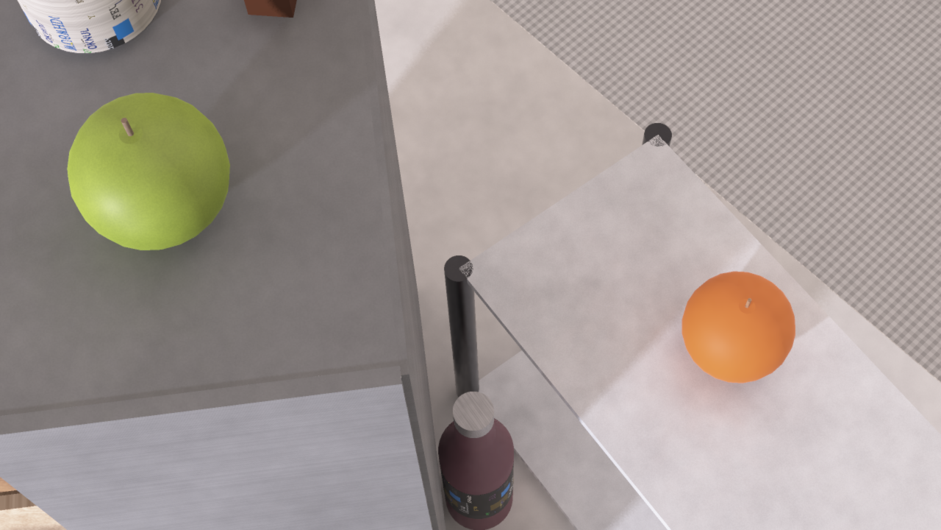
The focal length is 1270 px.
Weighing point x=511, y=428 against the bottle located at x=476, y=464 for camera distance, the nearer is the bottle located at x=476, y=464.
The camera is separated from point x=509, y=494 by 106 cm.
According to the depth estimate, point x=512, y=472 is 103 cm from the camera.
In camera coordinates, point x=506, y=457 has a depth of 99 cm.
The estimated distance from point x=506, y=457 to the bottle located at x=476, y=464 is 3 cm.
